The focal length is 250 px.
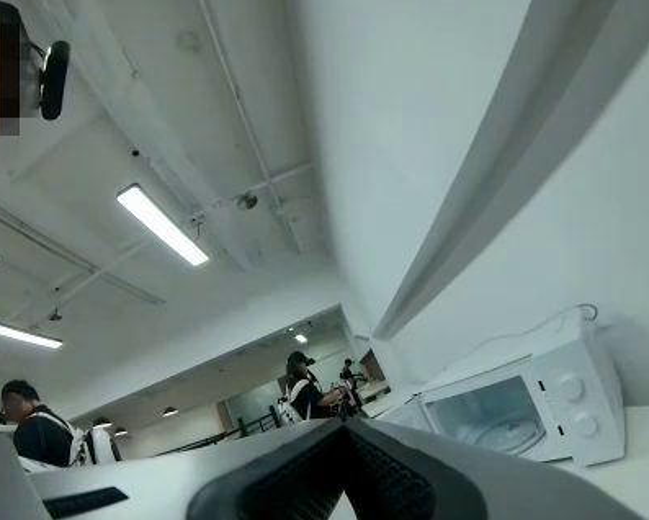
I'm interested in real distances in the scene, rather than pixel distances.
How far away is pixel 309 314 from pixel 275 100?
8.510 ft

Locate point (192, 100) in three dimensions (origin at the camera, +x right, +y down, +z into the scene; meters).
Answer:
(-1.052, -1.281, 1.734)

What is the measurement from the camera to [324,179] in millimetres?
2203

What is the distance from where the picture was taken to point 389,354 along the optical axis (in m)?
2.975

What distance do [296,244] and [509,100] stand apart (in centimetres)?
329.4

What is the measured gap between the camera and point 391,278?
1.516 metres

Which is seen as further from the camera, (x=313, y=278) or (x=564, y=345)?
(x=313, y=278)

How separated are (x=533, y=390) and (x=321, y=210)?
2.859 meters

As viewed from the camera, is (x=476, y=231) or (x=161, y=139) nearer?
(x=476, y=231)

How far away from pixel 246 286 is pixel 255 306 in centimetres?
36.4

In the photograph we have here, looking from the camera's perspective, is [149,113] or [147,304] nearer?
[149,113]

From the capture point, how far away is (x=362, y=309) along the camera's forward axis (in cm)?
314.6

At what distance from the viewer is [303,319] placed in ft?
11.206

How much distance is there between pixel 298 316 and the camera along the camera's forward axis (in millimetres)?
3440

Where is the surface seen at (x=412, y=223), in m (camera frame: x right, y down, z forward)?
(0.358, -0.157, 0.978)

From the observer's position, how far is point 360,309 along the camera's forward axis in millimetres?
3347

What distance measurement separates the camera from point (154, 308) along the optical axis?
3.726m

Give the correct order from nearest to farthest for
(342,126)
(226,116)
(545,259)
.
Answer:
1. (545,259)
2. (342,126)
3. (226,116)

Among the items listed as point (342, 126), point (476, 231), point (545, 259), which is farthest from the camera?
point (342, 126)

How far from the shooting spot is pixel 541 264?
576 millimetres

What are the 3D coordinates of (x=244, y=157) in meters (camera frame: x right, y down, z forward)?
(-0.792, -1.017, 2.378)

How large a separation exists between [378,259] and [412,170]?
841mm

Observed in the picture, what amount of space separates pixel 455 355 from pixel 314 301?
2386 millimetres
